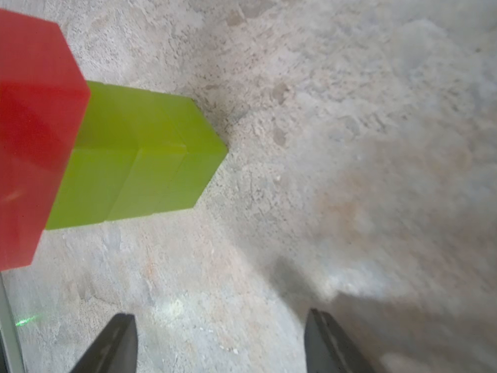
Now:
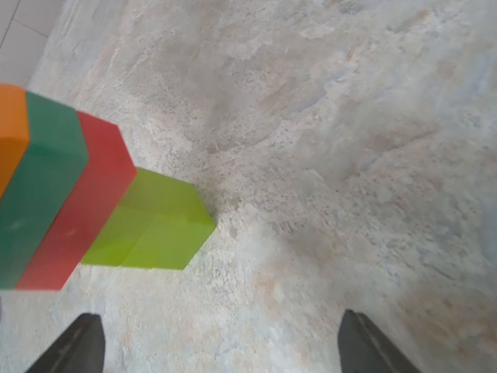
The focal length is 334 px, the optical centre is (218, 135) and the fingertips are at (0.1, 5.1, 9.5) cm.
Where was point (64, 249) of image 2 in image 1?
[10, 219]
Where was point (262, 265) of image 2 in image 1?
[332, 181]
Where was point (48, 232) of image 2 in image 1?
out of view
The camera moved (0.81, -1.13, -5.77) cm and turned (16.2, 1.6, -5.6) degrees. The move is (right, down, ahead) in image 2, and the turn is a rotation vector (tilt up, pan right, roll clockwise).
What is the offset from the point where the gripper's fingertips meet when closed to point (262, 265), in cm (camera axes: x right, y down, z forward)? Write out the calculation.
Match in image 1: (332, 181)
Lens distortion: small
Corrected for the turn = (332, 181) rotated by (-16.2, -1.6, 5.6) degrees = (321, 295)
Shift in x = 321 - 262 = 59 px
Pixels from centre = 321 - 218 = 103 px
Depth = (focal length * move right - pixels from centre * move ahead) / shift = (334 * 0.81 - 103 * (-5.77)) / 59 = (270.54 - (-594.31)) / 59 = 864.85 / 59 = 14.7 cm
Right of the camera ≈ 2.0 cm
Down from the camera ≈ 5.3 cm
From the fingertips = (right, down, depth) - fingertips = (2.0, 5.3, 14.7) - (0.1, 5.1, 9.5) = (1.9, 0.2, 5.2) cm
Is that point where the fingertips would close? no
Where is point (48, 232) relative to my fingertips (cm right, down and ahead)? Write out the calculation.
Match in image 1: out of view, so can't triangulate
Depth ≈ 11.8 cm
Right of the camera ≈ -6.0 cm
Down from the camera ≈ 3.2 cm
From the fingertips = (right, down, depth) - fingertips = (-6.0, 3.2, 11.8) - (0.1, 5.1, 9.5) = (-6.1, -1.9, 2.3) cm
Is that point where the fingertips would close? no
